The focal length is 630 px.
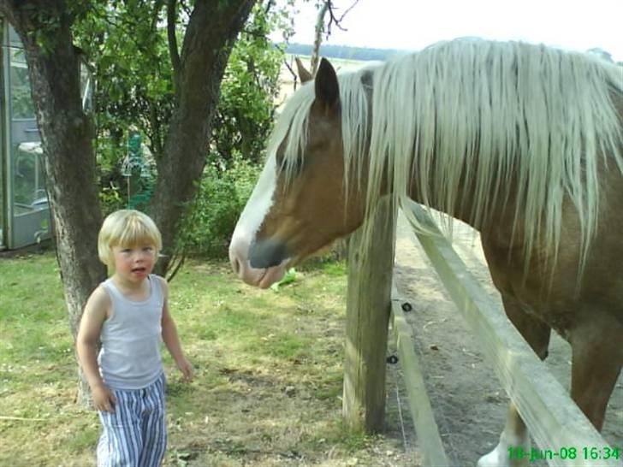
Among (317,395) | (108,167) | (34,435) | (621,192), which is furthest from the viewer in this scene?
(108,167)

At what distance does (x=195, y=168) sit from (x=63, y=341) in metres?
1.79

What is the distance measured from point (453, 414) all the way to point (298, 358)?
1145 millimetres

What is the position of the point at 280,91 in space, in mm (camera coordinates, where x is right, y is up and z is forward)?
(-449, 2035, 9086)

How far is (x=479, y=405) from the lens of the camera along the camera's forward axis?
3398 millimetres

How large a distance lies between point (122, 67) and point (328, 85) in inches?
67.4

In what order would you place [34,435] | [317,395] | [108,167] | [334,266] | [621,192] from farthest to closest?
1. [334,266]
2. [108,167]
3. [317,395]
4. [34,435]
5. [621,192]

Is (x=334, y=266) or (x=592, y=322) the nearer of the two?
(x=592, y=322)

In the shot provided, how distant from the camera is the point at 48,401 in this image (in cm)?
329

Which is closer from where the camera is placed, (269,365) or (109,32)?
(109,32)

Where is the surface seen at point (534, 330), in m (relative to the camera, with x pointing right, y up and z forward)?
(0.80, -0.35, 2.26)

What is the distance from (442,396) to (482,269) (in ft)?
8.56

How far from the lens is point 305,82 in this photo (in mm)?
2062

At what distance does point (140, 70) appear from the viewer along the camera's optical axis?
10.7 ft

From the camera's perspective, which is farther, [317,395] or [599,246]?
[317,395]

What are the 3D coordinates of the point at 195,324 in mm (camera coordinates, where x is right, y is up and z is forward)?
(-845, -664, 4605)

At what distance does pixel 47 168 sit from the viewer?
2941mm

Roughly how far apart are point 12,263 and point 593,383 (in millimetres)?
5729

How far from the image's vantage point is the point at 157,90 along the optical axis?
13.1 feet

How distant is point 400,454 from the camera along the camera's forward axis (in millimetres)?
2957

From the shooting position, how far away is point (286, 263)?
1.81 m

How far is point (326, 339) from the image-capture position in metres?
4.48

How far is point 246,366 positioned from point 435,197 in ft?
8.08
